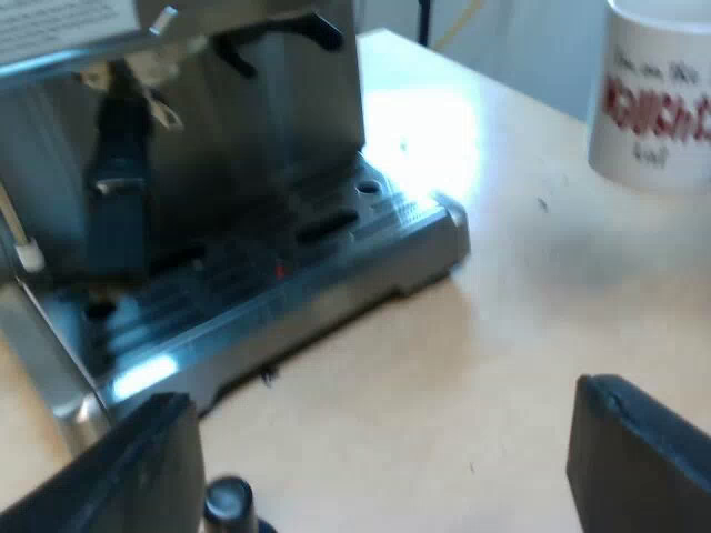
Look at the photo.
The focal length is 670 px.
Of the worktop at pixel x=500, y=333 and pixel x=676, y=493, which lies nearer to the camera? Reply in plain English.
Looks like pixel x=676, y=493.
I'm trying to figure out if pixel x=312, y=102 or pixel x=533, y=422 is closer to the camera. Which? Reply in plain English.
That would be pixel x=533, y=422.
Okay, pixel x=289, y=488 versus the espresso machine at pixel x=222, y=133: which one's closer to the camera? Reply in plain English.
I'd say pixel x=289, y=488.
